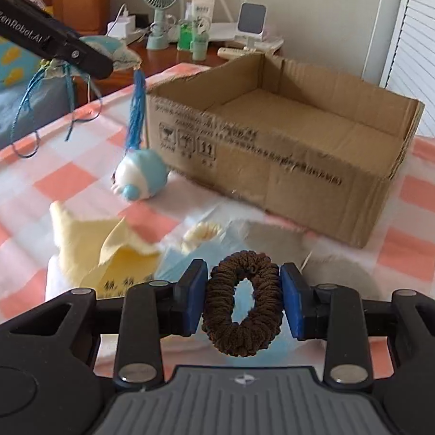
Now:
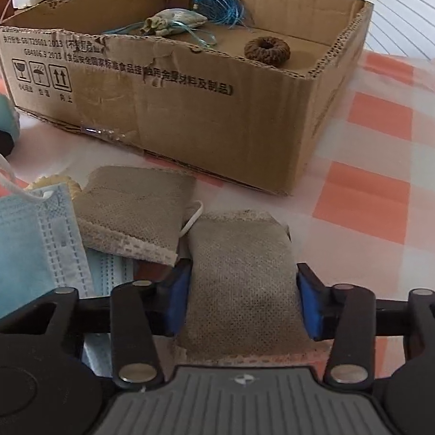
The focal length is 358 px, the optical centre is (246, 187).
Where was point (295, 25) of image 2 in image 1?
[362, 114]
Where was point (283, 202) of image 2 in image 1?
[359, 253]
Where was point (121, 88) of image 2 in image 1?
[260, 167]
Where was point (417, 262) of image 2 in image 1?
out of view
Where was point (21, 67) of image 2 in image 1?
[168, 132]
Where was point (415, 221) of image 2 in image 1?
out of view
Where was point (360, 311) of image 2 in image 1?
on the gripper
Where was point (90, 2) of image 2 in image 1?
[208, 79]
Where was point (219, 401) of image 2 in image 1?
on the gripper
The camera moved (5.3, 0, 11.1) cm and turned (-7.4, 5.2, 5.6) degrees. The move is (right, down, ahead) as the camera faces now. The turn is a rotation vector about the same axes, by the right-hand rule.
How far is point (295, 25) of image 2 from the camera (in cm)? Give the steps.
Same point in image 1: (362, 114)
Lens distortion: too large to triangulate
Depth by eye ≈ 36.9 cm
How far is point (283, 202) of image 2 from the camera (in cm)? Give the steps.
Same point in image 1: (359, 253)
Lens distortion: too large to triangulate
Depth by eye ≈ 20.5 cm
